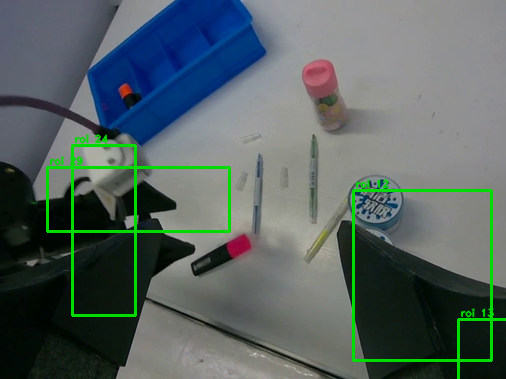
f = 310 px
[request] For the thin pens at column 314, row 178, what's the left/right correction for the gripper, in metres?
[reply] 0.087 right
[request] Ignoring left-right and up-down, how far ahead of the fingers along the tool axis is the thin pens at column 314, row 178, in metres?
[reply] 0.236
